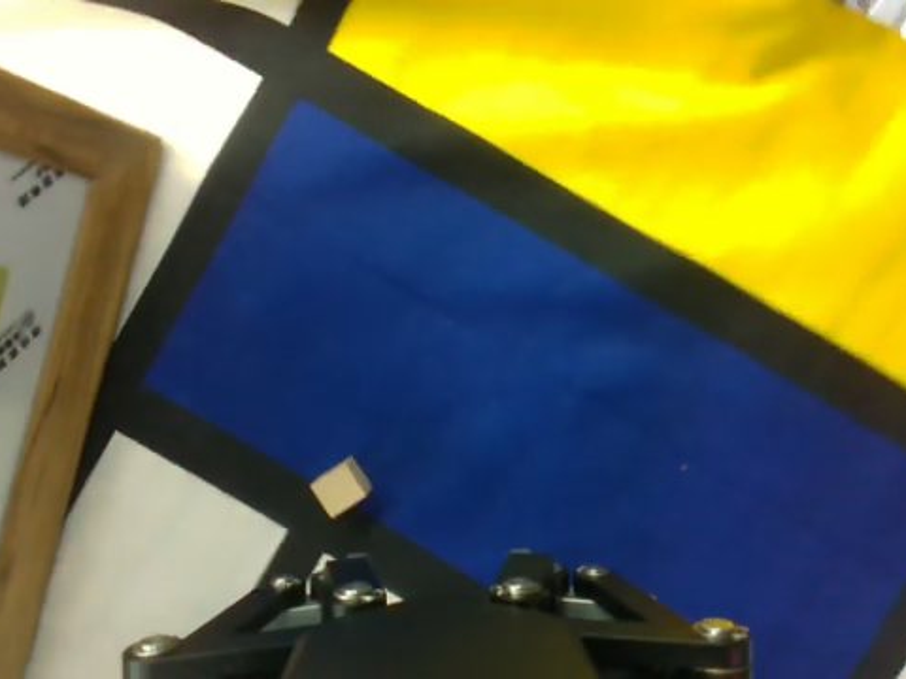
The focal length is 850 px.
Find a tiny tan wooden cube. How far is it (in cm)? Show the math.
Pixel: (340, 487)
Opposite edges: (321, 501), (364, 473)
Size in pixels = √((364 - 321)² + (501 - 473)²) = 51 px
True size ≈ 2.3 cm
Distance = focal length · true size / size in pixels = 850 · 2.3 / 51 = 38.3 cm
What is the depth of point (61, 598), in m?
0.422
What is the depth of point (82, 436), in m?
0.409
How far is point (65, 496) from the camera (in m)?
0.410
